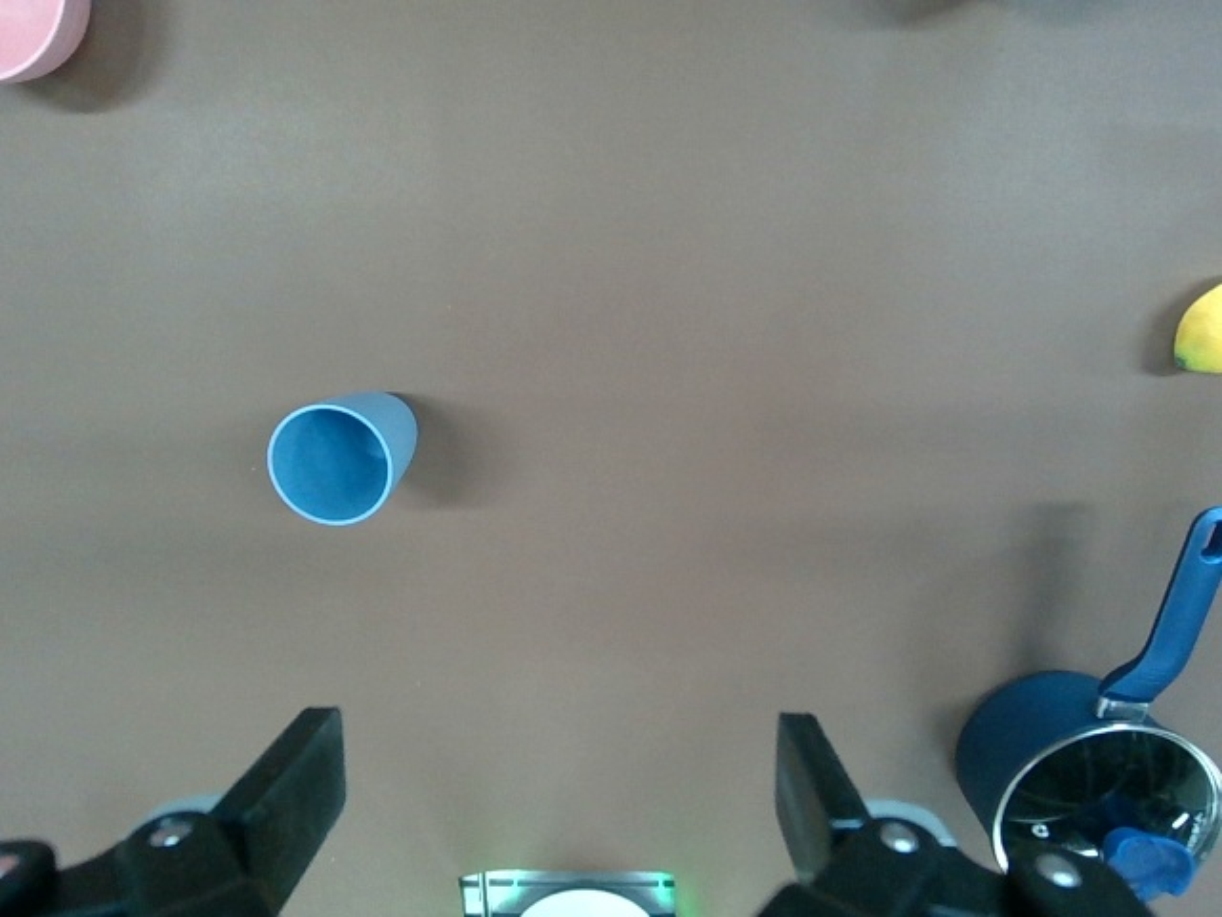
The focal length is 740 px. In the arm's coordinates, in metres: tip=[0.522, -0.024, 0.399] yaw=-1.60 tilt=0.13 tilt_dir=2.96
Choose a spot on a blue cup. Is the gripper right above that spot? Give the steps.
Blue cup: at (340, 449)
Spot straight below the gripper: (606, 409)
Offset right in the image ~ -0.192 m
Offset up in the image ~ -0.023 m
Image right, in the arm's axes = (cos(yaw), sin(yaw)) = (cos(-1.60), sin(-1.60)) = (-0.029, -1.000)
Image up, in the arm's axes = (-sin(yaw), cos(yaw)) = (1.000, -0.029)
Move = offset right * image right + offset up * image up = -0.192 * (-0.029, -1.000) + (-0.023) * (1.000, -0.029) = (-0.017, 0.193) m
Target = tip + move = (0.522, -0.024) + (-0.017, 0.193) = (0.505, 0.169) m
Length of the move = sqrt((-0.017)**2 + 0.193**2) = 0.194 m
Lined up (within 0.02 m)? 0.194 >= 0.02, so no
